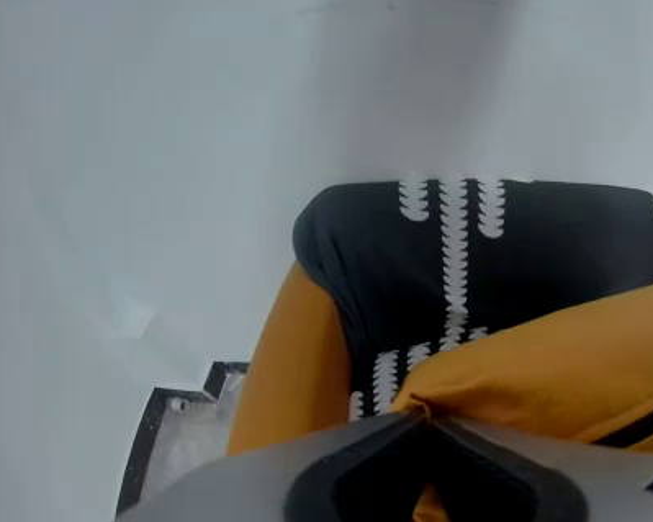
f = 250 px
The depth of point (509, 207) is 328 millimeters.
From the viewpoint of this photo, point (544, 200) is 311 millimeters away.
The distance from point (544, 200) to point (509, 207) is 72 millimeters.
